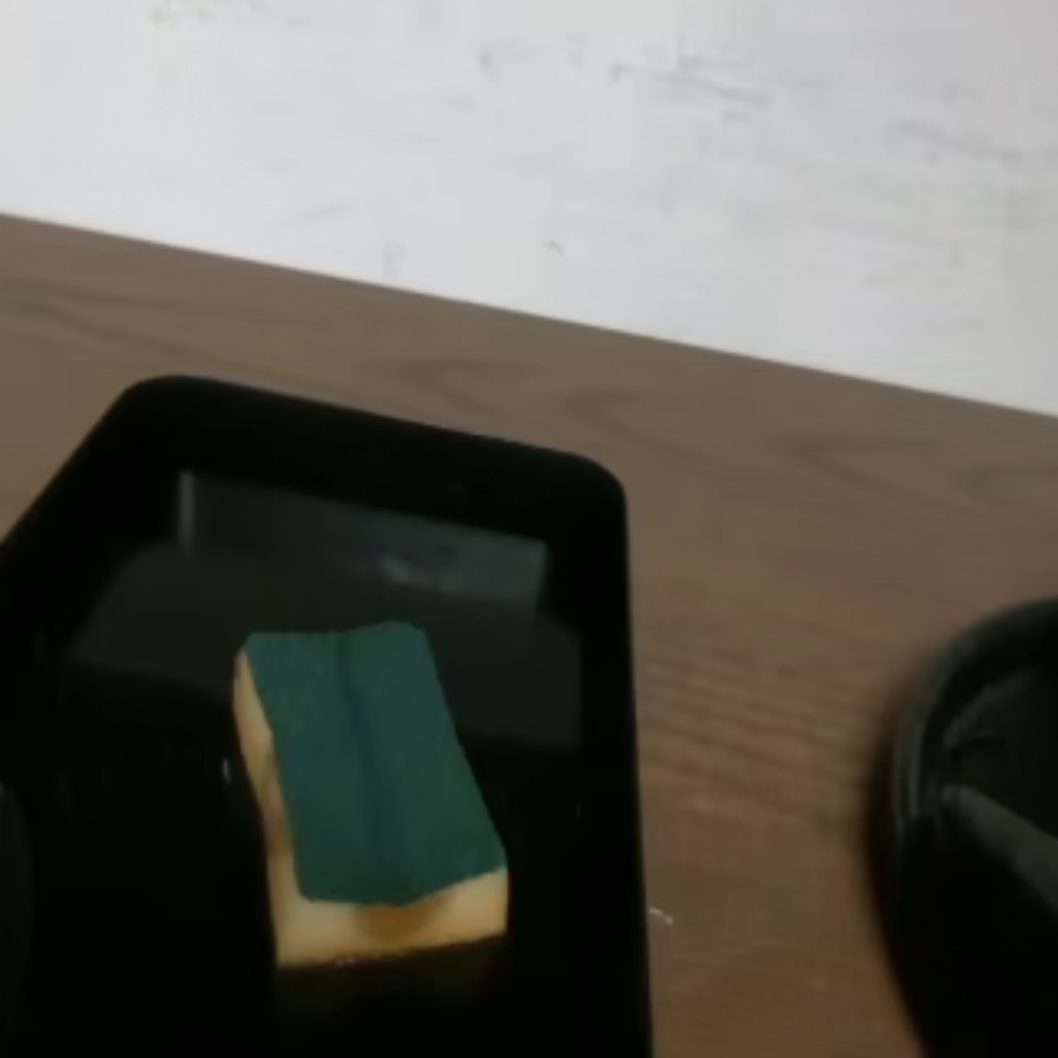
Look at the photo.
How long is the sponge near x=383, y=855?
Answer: 8.8 centimetres
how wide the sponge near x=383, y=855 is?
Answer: 5.4 centimetres
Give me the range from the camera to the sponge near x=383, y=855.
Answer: 25.7 centimetres
